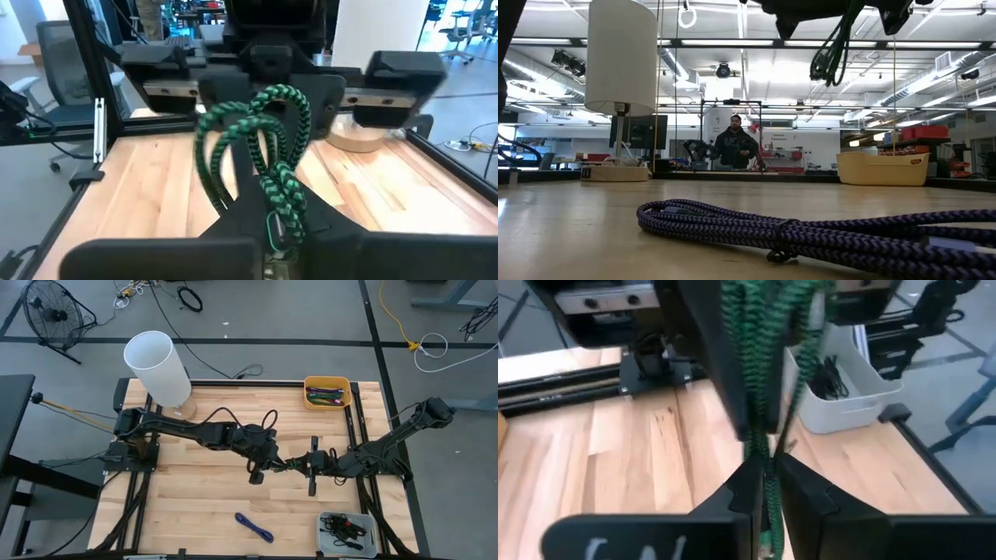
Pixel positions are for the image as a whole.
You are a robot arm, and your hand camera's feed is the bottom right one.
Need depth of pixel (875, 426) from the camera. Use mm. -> 408
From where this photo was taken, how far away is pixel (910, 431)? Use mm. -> 401
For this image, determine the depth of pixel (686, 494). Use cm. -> 33.3
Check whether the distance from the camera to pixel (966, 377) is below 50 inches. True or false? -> False.
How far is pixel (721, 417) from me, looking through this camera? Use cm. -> 41.9
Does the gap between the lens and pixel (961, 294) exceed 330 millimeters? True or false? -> True.
